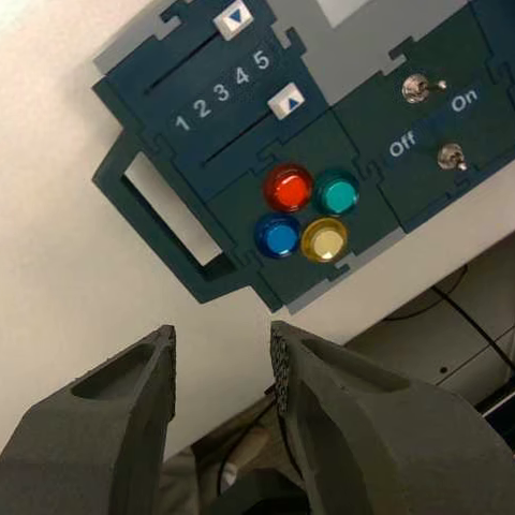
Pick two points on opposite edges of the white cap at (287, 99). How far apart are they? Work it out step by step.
Real span: about 2.0 cm
Edges: (272, 112), (300, 90)
Span in the image = sqrt((300 - 272)^2 + (112 - 90)^2) = 36 px
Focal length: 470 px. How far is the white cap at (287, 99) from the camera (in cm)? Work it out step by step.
Depth = focal length * real span / span in the image = 470 * 2.0 / 36 = 26.1 cm
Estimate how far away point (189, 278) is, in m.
0.328
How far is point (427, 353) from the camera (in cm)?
63.8
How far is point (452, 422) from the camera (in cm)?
6.2
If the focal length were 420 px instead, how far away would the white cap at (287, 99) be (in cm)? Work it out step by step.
Depth = focal length * real span / span in the image = 420 * 2.0 / 36 = 23.3 cm
